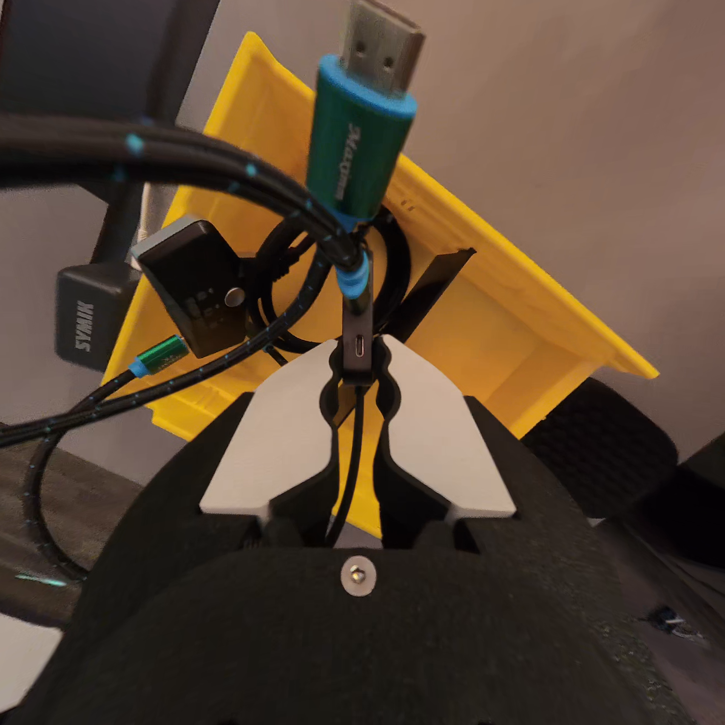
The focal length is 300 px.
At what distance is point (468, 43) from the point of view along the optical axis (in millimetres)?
205

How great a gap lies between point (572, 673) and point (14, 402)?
0.471 m

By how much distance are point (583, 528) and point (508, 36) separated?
0.293m

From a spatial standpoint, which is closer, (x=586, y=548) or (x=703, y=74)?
(x=586, y=548)

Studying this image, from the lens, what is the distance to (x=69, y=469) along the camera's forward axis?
1279mm

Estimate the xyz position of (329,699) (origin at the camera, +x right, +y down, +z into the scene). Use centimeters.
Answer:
(-0.4, 4.2, 3.8)

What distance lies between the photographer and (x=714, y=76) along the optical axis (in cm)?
21.0

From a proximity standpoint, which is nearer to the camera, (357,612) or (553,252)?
(357,612)

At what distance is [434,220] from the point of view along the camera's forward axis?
0.184 meters

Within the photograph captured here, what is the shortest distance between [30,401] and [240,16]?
1.278 ft

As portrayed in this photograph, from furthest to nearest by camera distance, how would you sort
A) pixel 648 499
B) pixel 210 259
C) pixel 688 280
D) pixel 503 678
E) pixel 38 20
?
1. pixel 648 499
2. pixel 688 280
3. pixel 38 20
4. pixel 210 259
5. pixel 503 678

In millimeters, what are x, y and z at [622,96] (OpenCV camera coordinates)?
(184, -188, 214)

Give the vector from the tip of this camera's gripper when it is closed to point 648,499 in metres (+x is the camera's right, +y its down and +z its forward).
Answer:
(0.501, 0.247, 0.388)

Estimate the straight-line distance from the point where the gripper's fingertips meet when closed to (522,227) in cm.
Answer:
19.6

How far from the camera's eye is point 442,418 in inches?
3.38

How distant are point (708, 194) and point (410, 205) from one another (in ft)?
0.814

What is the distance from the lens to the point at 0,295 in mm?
271

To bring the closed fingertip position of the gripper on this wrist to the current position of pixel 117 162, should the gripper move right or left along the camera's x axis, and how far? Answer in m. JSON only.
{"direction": "left", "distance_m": 0.034}

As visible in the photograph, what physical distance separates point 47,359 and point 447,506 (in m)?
0.397

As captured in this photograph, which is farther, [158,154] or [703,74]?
[703,74]

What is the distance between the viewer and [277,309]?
270 mm

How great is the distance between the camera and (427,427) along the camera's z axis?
8.3cm

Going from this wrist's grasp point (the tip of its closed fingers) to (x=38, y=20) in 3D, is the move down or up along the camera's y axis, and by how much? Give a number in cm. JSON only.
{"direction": "up", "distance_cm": 21.8}

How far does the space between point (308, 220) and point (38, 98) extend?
308 millimetres

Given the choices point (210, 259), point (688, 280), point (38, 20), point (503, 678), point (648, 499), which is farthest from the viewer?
point (648, 499)

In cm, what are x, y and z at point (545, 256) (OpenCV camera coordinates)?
(15.4, -8.9, 25.6)

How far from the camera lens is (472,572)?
50 mm
